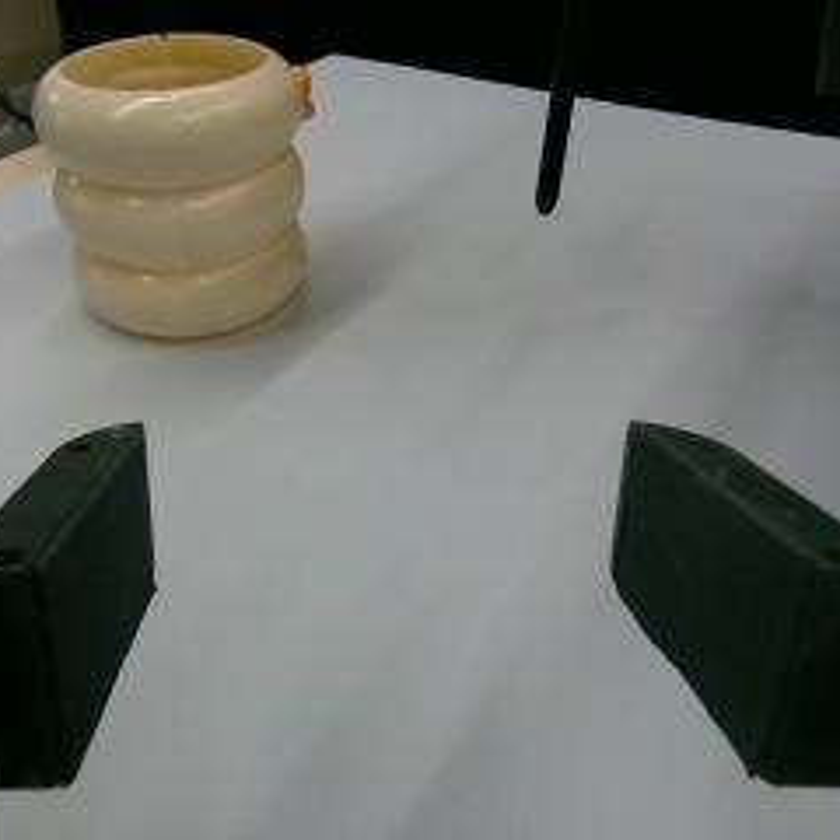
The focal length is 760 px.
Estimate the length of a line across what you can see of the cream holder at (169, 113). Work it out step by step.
Physical size ≈ 9.6 cm
Opposite edges: (54, 185), (302, 185)
Size in pixels = 302 − 54 = 248 px
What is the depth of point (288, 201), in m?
0.30
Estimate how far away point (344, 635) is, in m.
0.21
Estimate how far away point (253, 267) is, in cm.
30.5
